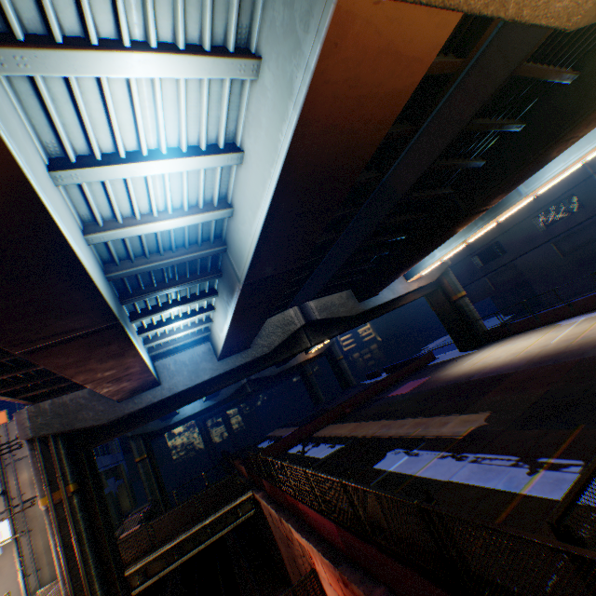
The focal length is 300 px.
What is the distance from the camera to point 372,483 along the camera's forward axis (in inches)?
424

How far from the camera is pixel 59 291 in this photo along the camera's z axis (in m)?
5.33

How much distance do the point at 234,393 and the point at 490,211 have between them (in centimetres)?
3820

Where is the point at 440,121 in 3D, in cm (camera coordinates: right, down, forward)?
(484, -602, 1016)

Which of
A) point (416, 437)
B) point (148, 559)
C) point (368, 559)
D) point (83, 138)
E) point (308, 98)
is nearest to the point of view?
point (308, 98)

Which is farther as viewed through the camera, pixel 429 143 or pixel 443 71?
pixel 429 143

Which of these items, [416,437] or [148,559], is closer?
[416,437]

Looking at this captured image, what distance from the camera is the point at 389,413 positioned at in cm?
1914

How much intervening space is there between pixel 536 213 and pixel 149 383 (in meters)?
36.1

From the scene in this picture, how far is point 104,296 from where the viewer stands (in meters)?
6.16

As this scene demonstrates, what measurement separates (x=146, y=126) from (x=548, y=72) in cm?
1122

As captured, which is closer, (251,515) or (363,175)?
(363,175)

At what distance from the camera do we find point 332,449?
1767cm

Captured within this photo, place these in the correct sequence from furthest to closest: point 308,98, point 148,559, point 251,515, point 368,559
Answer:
point 251,515, point 148,559, point 368,559, point 308,98

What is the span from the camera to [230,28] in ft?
14.0

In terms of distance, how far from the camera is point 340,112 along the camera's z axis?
14.9ft

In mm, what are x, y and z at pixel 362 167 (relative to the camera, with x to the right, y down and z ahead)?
(1344, -2717, 6188)

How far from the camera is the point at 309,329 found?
73.2ft

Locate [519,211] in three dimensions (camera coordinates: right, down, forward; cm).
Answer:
(2249, -876, 3030)

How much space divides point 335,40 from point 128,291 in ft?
28.9

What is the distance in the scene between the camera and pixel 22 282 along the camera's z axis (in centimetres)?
471

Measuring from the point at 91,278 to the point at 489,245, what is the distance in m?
38.5

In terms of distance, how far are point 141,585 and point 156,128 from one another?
74.9 ft
